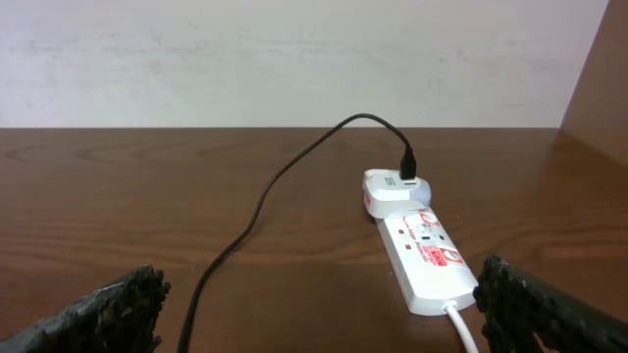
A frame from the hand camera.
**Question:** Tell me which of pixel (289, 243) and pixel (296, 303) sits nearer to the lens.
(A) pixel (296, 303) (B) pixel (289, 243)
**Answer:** (A)

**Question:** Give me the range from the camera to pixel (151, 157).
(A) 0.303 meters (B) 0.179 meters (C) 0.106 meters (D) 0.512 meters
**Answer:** (D)

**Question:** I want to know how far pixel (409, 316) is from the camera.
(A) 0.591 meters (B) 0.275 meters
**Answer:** (B)

